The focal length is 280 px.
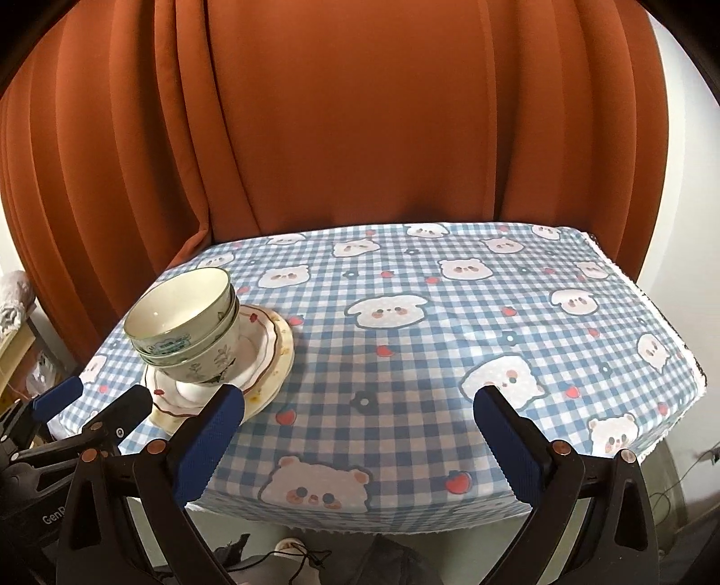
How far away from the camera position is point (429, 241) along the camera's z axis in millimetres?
583

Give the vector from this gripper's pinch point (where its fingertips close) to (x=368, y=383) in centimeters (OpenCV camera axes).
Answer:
(1.1, 4.6, 17.4)

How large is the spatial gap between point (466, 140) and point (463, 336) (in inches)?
17.90

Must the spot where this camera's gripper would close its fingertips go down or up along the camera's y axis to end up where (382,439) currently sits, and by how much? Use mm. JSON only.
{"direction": "down", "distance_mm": 90}

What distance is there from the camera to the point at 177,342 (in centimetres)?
19.8

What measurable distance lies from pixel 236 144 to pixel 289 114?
0.456 feet

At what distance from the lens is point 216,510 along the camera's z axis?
0.229 meters

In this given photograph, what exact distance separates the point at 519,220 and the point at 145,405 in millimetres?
809

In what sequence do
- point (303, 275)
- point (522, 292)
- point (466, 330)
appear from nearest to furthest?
point (466, 330) → point (522, 292) → point (303, 275)

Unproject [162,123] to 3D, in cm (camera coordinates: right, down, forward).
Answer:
(-52.5, -49.8, 47.6)

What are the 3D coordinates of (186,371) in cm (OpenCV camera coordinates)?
(-15.9, 5.8, 21.9)

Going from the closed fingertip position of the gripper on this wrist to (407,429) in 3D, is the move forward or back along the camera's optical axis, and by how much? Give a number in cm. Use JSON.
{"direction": "forward", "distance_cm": 12.4}

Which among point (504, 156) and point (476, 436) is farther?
point (504, 156)

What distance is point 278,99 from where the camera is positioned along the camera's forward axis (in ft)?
1.476

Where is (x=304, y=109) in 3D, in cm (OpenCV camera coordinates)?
(-11.2, -42.4, 47.0)

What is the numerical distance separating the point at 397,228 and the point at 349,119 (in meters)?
0.280

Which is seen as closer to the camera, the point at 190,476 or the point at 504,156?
the point at 190,476

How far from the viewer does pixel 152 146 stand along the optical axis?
48.5 cm

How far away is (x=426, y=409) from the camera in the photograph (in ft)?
0.885

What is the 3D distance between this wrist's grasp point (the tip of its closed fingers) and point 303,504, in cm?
16.0

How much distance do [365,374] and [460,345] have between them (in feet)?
0.417

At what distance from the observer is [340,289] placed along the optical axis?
0.456 meters

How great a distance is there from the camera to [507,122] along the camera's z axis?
0.477 m

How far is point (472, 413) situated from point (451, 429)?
30 millimetres

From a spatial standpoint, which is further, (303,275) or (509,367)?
(303,275)

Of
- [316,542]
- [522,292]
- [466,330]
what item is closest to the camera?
[466,330]

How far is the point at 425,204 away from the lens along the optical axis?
2.046ft
